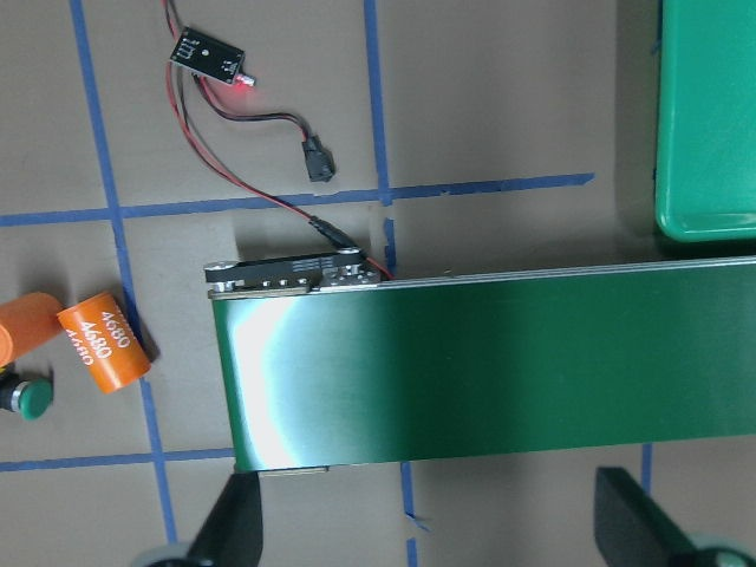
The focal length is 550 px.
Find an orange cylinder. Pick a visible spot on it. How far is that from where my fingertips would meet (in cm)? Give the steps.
Where the fingertips would meet: at (423, 482), depth ≈ 16.0 cm
Orange cylinder: at (96, 325), depth ≈ 46.4 cm
Forward = object depth - fingertip depth = 46.4 - 16.0 = 30.4 cm
Right of the fingertips ≈ -25.4 cm
Down from the fingertips ≈ -2.4 cm
Distance = √(forward² + right² + down²) = √(30.4² + (-25.4)² + (-2.4)²) = 39.7 cm
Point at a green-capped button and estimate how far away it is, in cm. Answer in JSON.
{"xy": [36, 398], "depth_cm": 49.8}
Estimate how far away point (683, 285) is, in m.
0.428
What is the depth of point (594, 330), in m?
0.435
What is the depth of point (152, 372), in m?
0.519
